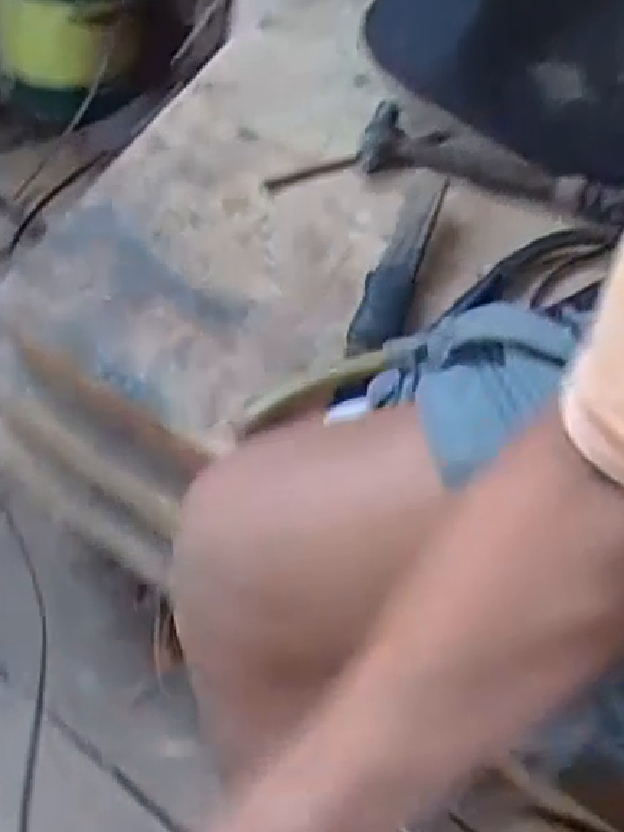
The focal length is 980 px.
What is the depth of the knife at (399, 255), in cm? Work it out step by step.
Edges: (428, 172), (369, 350)
Real size parallel to the image plane: about 11.3 cm
Apparent size = sqrt((428 - 369)^2 + (350 - 172)^2) = 188 px
Distance from the camera = focal length * real size / apparent size = 980 * 11.3 / 188 = 58.9 cm
